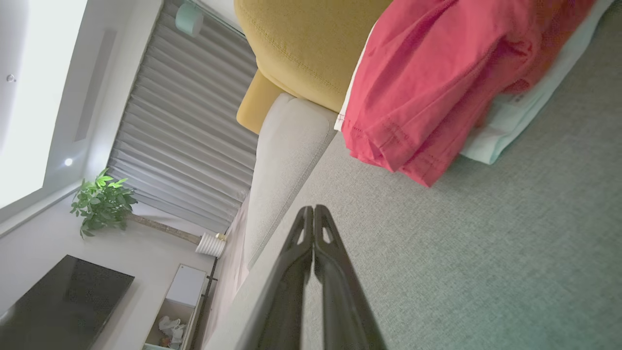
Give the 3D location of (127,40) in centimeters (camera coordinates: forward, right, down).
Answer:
(299.0, -239.6, -200.7)

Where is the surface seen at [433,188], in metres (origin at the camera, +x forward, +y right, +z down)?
(0.179, 0.091, -0.005)

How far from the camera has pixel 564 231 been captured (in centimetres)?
10.9

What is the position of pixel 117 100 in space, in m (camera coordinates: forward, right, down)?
(3.241, -2.702, -1.304)

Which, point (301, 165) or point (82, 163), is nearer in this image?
point (301, 165)

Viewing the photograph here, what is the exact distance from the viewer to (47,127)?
2.549 m

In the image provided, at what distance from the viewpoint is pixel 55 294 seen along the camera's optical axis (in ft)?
6.915

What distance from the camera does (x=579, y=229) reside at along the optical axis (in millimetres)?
105

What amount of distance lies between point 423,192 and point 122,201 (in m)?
3.901

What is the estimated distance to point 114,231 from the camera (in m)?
3.132

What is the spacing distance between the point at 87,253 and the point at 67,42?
224.8 centimetres

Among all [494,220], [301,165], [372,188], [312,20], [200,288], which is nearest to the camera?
[494,220]

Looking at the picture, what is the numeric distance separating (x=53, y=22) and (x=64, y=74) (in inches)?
20.30

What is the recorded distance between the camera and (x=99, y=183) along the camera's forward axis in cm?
306.2

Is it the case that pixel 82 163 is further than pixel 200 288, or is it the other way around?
pixel 82 163

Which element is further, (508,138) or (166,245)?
(166,245)

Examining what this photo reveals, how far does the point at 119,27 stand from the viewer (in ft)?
9.316

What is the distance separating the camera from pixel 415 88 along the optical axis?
0.160 metres

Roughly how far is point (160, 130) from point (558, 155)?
423.4cm

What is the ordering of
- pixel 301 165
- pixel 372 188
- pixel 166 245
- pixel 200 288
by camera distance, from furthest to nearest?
pixel 166 245
pixel 200 288
pixel 301 165
pixel 372 188

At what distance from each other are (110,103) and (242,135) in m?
1.820

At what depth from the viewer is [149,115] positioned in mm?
3410

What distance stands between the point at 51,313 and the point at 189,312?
115.4 centimetres
